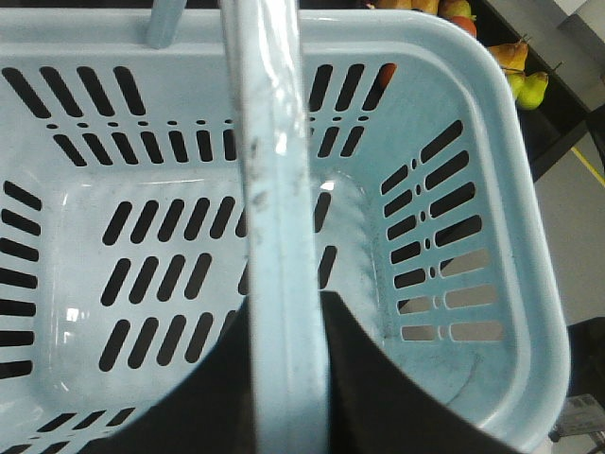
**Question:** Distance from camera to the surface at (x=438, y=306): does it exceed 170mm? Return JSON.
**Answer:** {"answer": true}

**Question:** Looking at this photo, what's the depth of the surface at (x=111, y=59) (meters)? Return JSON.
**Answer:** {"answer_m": 0.210}

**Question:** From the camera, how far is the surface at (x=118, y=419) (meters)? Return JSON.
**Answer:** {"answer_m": 0.273}

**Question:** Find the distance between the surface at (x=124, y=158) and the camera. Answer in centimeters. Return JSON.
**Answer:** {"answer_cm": 31.0}

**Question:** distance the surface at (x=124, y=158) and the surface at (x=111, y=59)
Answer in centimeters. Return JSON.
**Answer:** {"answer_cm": 10.9}

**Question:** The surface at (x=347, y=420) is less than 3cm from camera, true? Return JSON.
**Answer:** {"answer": false}

